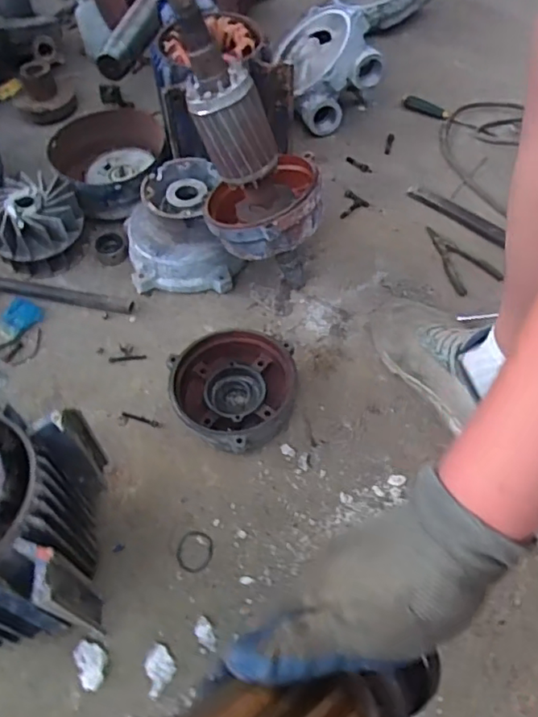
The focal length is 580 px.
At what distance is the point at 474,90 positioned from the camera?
1.093 metres

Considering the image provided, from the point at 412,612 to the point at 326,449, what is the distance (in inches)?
18.39

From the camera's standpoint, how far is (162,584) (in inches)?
24.97

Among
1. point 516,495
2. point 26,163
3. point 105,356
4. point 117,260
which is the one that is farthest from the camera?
point 26,163

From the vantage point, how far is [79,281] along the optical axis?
2.919ft

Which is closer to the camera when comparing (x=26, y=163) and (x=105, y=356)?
(x=105, y=356)

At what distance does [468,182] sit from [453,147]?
85mm

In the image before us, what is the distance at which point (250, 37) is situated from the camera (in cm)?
88.3

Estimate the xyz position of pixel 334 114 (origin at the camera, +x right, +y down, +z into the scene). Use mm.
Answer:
(117, -435, 1030)

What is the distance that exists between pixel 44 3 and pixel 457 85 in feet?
3.213

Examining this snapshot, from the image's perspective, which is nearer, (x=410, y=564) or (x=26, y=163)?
(x=410, y=564)

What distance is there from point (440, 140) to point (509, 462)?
90.0cm

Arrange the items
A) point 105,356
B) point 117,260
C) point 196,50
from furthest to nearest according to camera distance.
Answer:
point 117,260, point 105,356, point 196,50

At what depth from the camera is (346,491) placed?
69.4 centimetres

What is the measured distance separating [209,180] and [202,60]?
0.253 meters

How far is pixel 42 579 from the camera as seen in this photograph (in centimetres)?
44.2

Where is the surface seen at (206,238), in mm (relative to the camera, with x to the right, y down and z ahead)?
(-89, -172, 824)

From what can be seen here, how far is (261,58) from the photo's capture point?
0.849m

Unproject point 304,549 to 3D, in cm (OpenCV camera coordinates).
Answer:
(4.0, 21.6, 65.5)

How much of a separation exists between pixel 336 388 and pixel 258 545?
234 millimetres

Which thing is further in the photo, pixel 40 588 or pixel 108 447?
pixel 108 447

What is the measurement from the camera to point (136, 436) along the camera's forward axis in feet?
2.436

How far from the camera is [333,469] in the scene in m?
0.710
